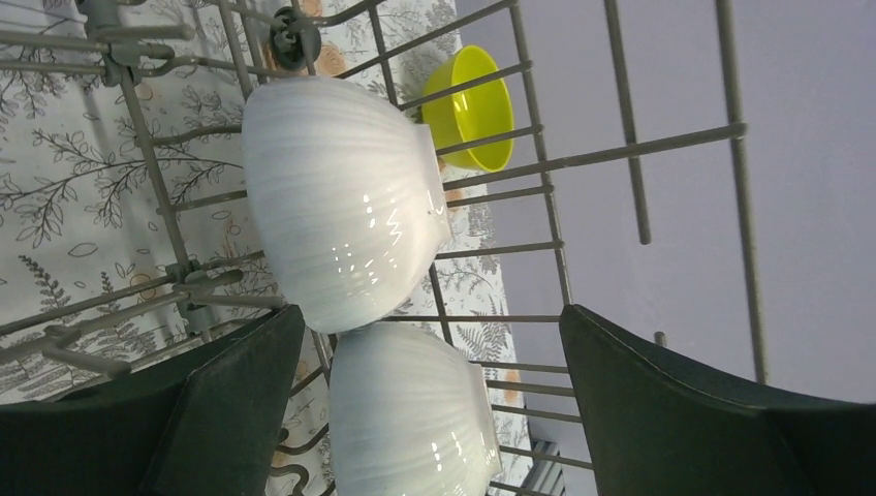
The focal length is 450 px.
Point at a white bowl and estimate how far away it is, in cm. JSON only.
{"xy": [414, 444], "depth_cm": 18.3}
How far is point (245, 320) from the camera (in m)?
0.24
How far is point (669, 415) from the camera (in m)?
0.08
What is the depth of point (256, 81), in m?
0.27
